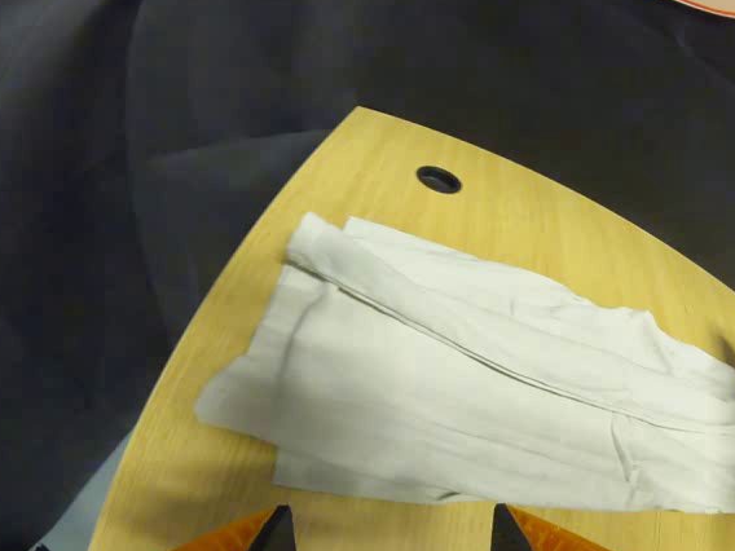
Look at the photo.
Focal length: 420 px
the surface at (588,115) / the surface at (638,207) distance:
180 millimeters
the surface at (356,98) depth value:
488 millimeters
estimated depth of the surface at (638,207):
503 millimeters
